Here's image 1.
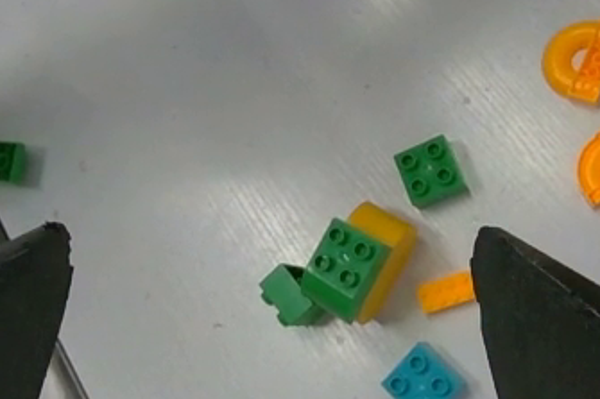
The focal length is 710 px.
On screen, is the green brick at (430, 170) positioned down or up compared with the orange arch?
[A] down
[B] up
[A] down
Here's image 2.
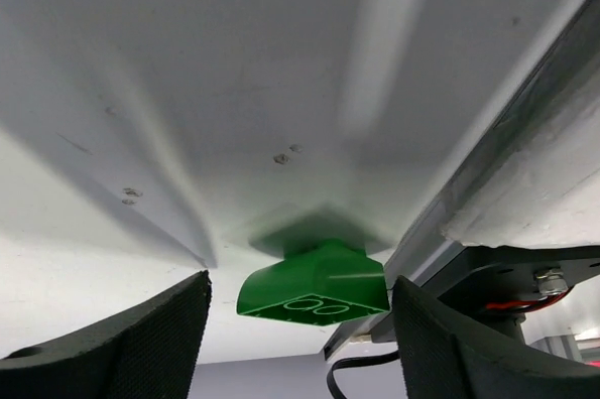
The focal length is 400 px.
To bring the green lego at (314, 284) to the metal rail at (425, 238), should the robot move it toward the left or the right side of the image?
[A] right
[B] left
[A] right
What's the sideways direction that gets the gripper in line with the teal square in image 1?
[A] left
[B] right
[B] right
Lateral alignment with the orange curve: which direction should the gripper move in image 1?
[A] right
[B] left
[A] right
